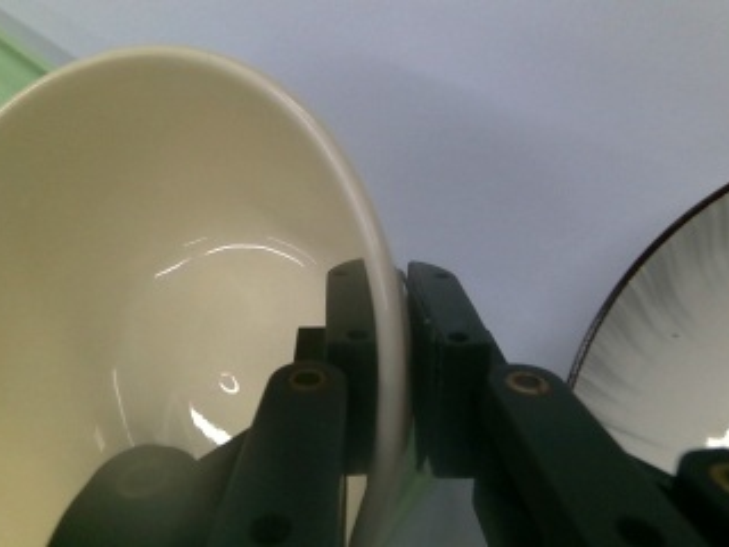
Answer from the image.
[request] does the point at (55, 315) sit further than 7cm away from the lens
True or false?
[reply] true
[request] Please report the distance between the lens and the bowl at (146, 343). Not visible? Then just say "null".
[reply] 14.5cm
